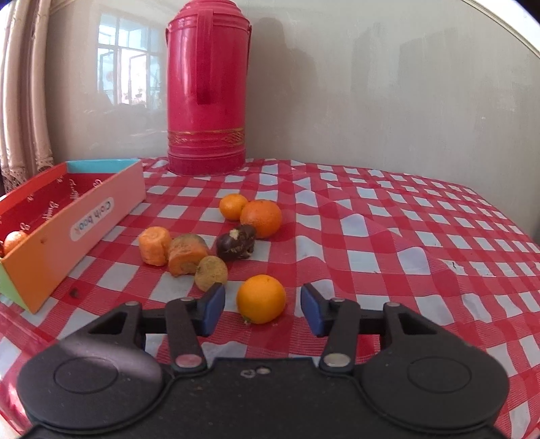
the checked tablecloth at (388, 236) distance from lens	25.3 centimeters
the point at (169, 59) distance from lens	34.1 centimeters
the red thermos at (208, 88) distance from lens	33.2 centimeters
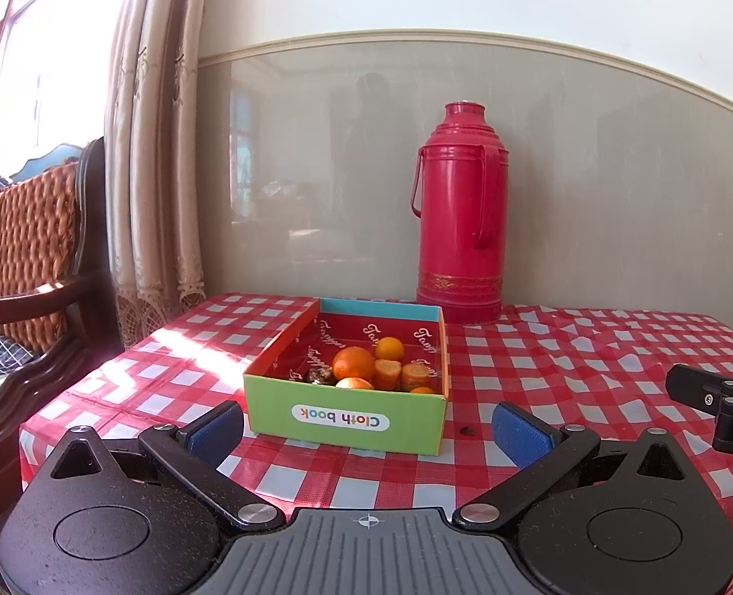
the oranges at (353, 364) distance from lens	36.1 centimeters
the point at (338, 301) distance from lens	51.6 centimeters
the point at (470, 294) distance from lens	58.8 centimeters
